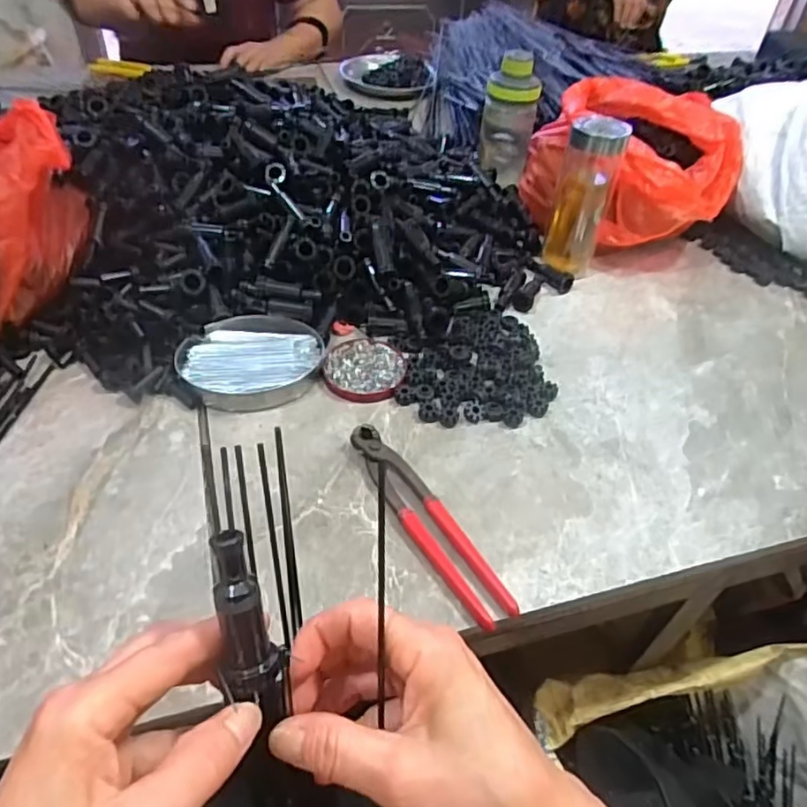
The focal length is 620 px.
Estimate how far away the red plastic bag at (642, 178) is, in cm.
84.1
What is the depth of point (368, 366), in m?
0.62
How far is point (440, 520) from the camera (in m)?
0.49
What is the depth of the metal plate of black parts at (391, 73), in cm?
120.4
